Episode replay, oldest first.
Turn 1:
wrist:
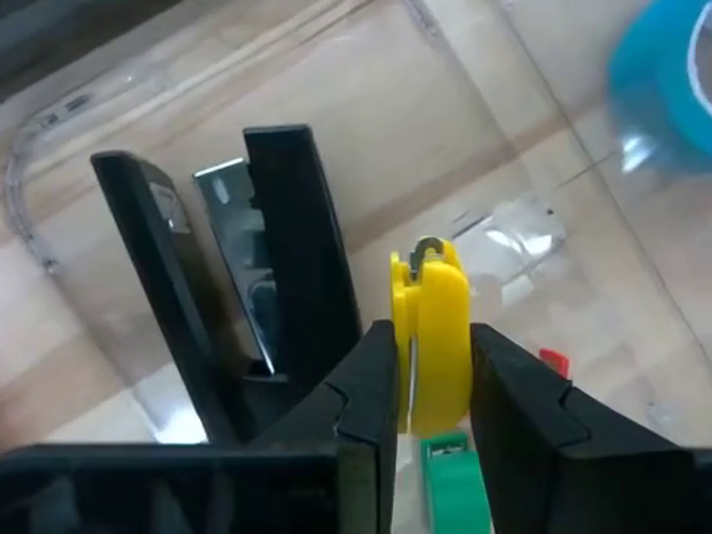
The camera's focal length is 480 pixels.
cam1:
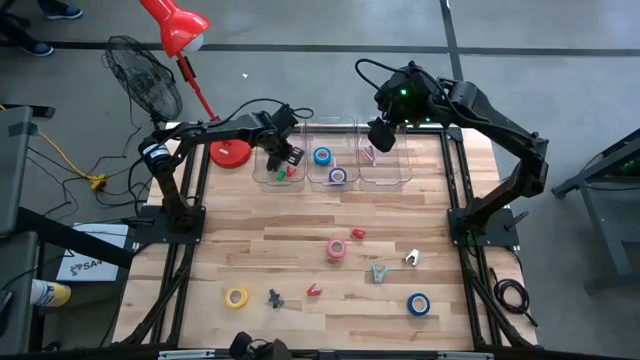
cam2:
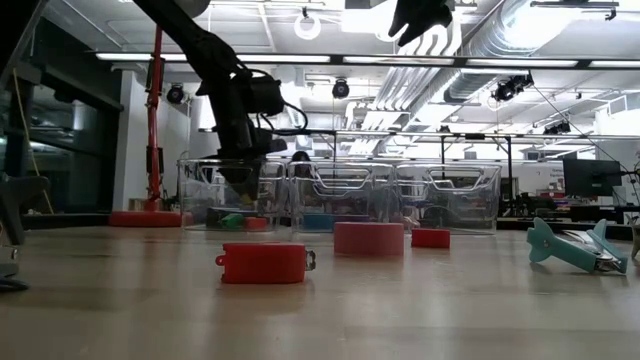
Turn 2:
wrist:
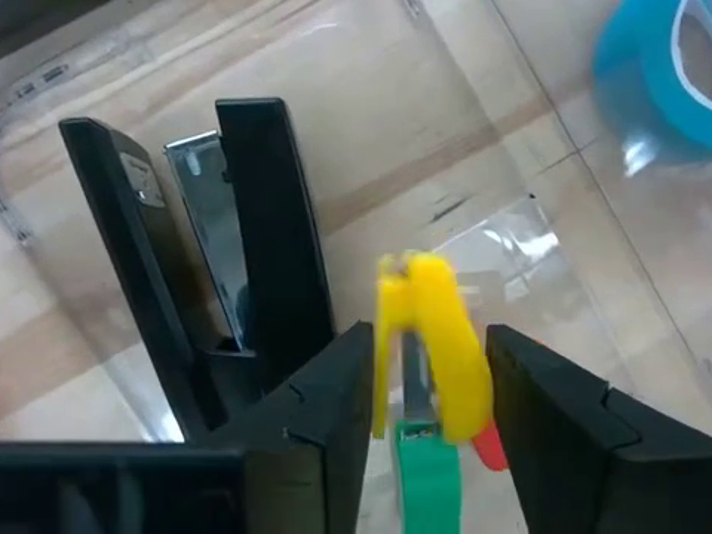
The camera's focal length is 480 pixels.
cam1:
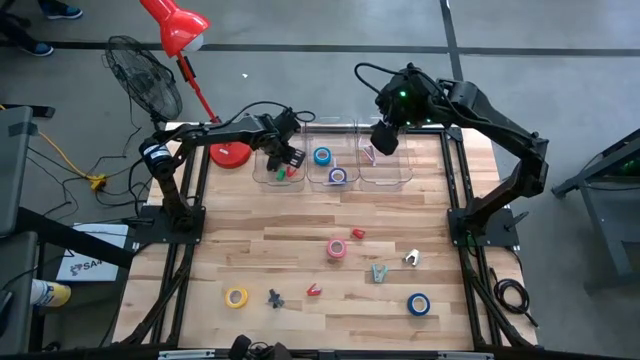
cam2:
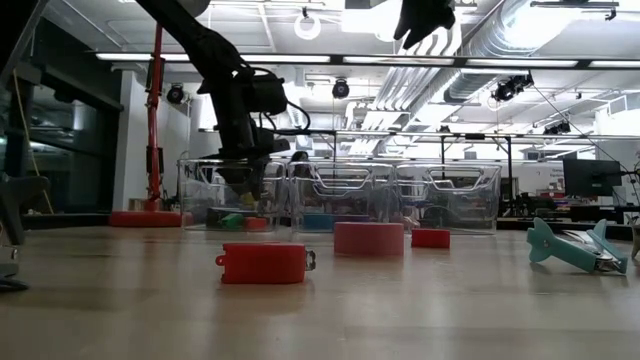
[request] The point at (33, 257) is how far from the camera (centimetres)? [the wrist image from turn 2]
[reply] 15.8 centimetres
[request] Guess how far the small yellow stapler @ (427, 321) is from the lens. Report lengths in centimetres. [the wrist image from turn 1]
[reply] 8.9 centimetres
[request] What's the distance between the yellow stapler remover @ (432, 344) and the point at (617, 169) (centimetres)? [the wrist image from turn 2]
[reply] 11.2 centimetres
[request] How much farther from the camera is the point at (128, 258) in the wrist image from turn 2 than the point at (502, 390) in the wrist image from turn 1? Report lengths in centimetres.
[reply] 4.4 centimetres
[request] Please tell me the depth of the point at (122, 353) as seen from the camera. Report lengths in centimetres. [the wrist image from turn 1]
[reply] 15.8 centimetres
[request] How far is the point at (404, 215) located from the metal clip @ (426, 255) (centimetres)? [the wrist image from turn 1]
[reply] 6.2 centimetres
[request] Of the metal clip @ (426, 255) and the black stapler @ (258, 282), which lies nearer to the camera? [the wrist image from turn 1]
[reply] the metal clip
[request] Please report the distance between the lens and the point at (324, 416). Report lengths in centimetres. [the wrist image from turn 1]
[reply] 6.6 centimetres
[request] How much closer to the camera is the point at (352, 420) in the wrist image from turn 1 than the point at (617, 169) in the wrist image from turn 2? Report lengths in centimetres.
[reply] 9.4 centimetres
